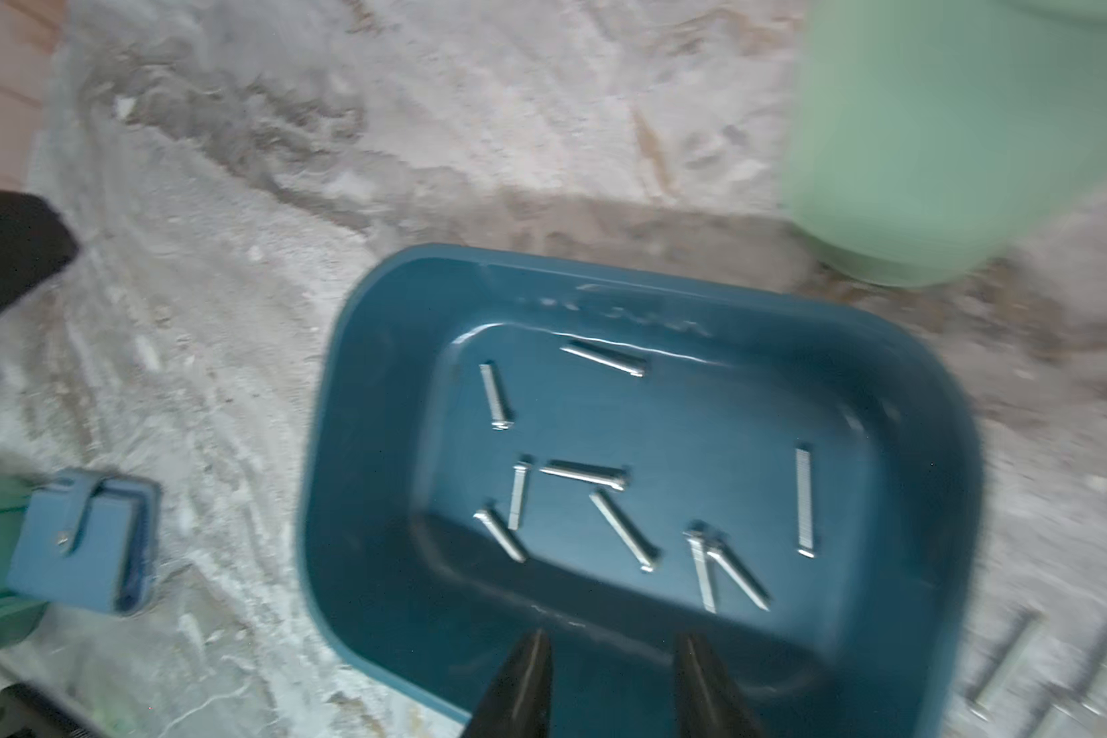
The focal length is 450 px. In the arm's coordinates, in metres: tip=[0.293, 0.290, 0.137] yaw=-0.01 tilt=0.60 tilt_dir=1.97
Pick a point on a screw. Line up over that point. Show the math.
Screw: at (501, 420)
Spot straight below the gripper: (688, 534)
Offset right in the image ≈ -0.098 m
Offset up in the image ≈ 0.050 m
Image right, in the arm's axes = (cos(yaw), sin(yaw)) = (cos(-0.01), sin(-0.01)) = (1.000, -0.010)
Image up, in the arm's axes = (-sin(yaw), cos(yaw)) = (0.010, 1.000)
Move = offset right × image right + offset up × image up = -0.098 × (1.000, -0.010) + 0.050 × (0.010, 1.000) = (-0.098, 0.051) m
Target = tip + move = (0.293, 0.290) + (-0.098, 0.051) = (0.195, 0.341) m
Distance to move = √((-0.098)² + 0.051²) = 0.110 m
Lined up already (within 0.02 m)? 0.110 ≥ 0.02, so no
